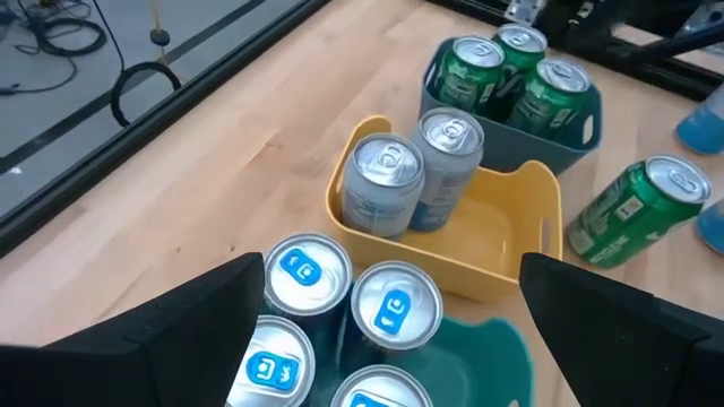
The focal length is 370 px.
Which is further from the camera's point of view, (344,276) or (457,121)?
(457,121)

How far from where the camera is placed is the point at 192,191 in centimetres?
39.5

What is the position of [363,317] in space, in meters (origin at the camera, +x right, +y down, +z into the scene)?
(-0.001, 0.061, 0.202)

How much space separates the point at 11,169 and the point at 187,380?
76.44 inches

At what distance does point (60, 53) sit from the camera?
1.855 m

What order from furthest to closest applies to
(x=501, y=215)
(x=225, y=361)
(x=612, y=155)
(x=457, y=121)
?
(x=612, y=155) → (x=501, y=215) → (x=457, y=121) → (x=225, y=361)

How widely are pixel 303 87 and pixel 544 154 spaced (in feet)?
1.055

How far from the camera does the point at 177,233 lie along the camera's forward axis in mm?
365

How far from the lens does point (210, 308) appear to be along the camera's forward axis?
7.6 cm

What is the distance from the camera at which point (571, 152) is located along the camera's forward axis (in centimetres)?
38.0

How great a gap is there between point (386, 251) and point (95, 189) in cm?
31.6

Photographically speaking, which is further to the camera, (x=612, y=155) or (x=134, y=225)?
(x=612, y=155)

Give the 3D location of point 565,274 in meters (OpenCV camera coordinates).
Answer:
(0.048, 0.016, 0.087)

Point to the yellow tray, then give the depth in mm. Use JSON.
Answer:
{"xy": [497, 254], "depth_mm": 387}

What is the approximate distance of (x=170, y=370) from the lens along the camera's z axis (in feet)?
0.209

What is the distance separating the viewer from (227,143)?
1.437ft

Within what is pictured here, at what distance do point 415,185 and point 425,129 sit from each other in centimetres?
5.6

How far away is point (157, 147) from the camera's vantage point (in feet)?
1.387

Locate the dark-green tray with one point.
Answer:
[567,129]
